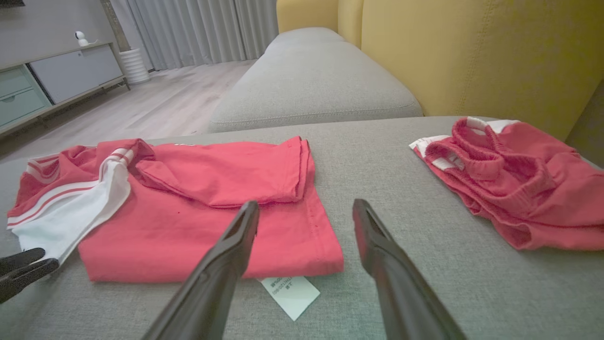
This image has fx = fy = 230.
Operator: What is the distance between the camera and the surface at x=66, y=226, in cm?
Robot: 22.1 cm
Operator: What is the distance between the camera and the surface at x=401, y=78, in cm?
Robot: 71.5 cm
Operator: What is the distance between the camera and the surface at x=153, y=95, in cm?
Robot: 224.2 cm
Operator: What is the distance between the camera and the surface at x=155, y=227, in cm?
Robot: 20.1 cm
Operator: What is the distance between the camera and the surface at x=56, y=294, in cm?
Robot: 17.3 cm
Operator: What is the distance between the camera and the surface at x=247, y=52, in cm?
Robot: 326.3 cm
